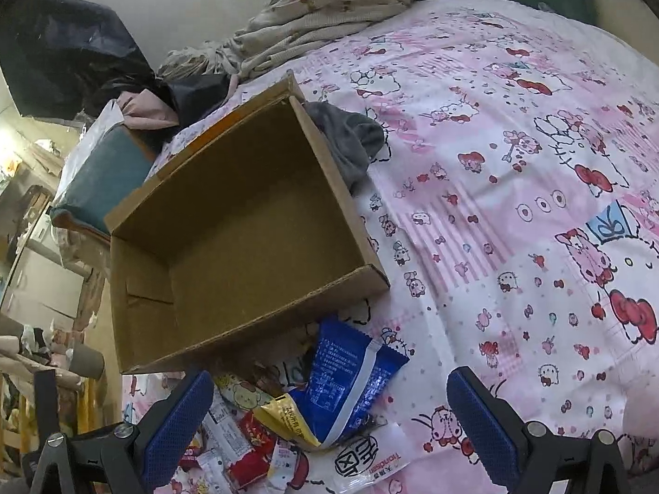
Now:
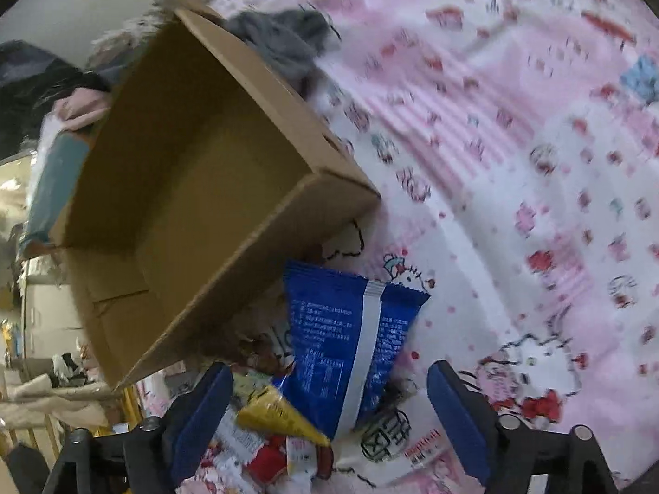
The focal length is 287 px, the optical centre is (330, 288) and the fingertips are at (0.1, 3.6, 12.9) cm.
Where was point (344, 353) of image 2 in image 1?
[346, 382]
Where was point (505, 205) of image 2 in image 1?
[472, 308]
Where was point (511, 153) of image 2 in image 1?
[485, 275]
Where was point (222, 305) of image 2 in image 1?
[253, 336]
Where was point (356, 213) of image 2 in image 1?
[369, 294]
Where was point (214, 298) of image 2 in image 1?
[256, 329]
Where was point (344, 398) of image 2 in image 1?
[338, 414]
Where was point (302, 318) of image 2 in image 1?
[325, 352]
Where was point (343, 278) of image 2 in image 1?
[357, 332]
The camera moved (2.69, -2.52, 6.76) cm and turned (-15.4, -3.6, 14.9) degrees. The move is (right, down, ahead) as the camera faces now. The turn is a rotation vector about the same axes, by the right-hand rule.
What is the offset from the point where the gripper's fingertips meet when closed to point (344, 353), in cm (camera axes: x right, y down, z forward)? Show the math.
In image 1: (346, 382)
Lens distortion: small
Corrected for the turn = (346, 382) rotated by (15.4, 3.6, -14.9) degrees = (376, 294)
Disparity in y = 294 - 353 = -59 px
Pixels from centre = 294 - 288 = 6 px
Depth = (focal length · move down - pixels from centre · move ahead) / disparity = (287 · (-2.52) - 6 · 6.76) / (-59) = (-723.24 - 40.56) / (-59) = -763.8 / (-59) = 12.9 cm
Right of the camera = (x - centre x) · depth / focal length = (344 - 330) · 12.9 / 287 = 0.6 cm
Down from the camera = (y - centre y) · depth / focal length = (353 - 288) · 12.9 / 287 = 2.9 cm
Offset = (right, down, depth) - fingertips = (0.6, 2.9, 12.9) - (0.1, 3.6, 12.9) = (0.5, -0.7, 0.0) cm
Between the fingers? yes
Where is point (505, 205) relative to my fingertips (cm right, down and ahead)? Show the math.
In image 1: (472, 308)
Lens distortion: too large to triangulate
Estimated depth ≈ 12.6 cm
Right of the camera ≈ 9.2 cm
Down from the camera ≈ -4.4 cm
Offset = (right, down, depth) - fingertips = (9.2, -4.4, 12.6) - (0.1, 3.6, 12.9) = (9.1, -8.0, -0.3) cm
Between the fingers? no
